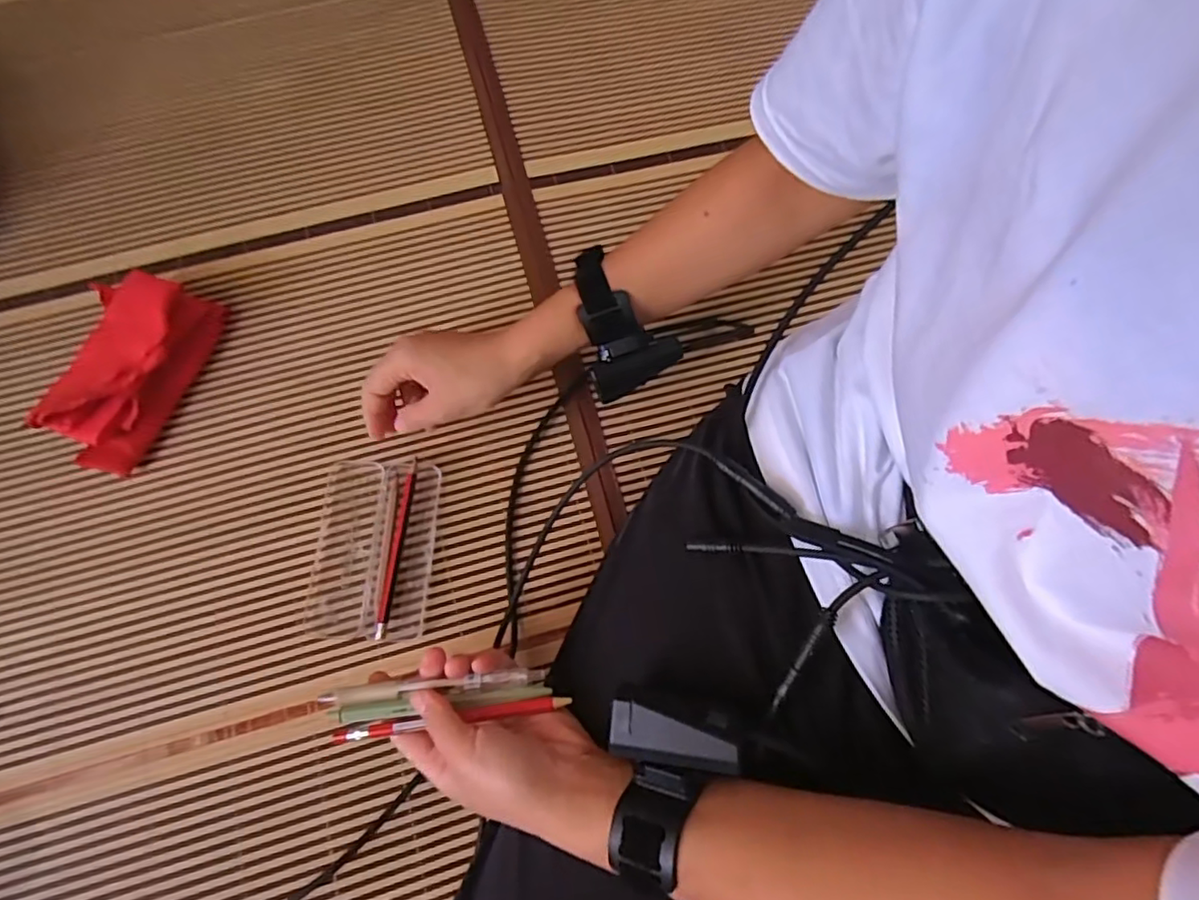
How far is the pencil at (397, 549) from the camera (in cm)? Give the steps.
Edges: (412, 461), (376, 641)
True size across the line of sight ≈ 14.0 cm
Size in the image = √((412 − 376)² + (641 − 461)²) = 184 px
Focal length ≈ 620 px
Depth = focal length × true size / size in the image = 620 × 14.0 / 184 = 47.2 cm
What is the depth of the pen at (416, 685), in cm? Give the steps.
Edges: (317, 699), (543, 672)
True size across the line of sight ≈ 14.3 cm
Size in the image = √((543 − 317)² + (699 − 672)²) = 228 px
Depth = focal length × true size / size in the image = 620 × 14.3 / 228 = 38.9 cm
